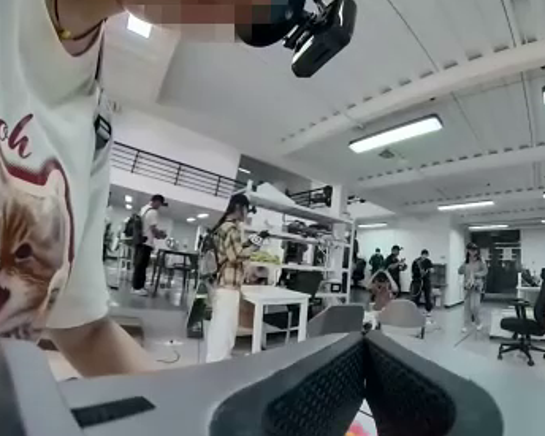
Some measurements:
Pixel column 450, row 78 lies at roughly 5.0 feet from the camera.
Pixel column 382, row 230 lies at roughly 17.0 feet from the camera.
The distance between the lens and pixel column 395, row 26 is 4.6 feet.
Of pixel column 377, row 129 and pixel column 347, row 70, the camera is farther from pixel column 377, row 129.
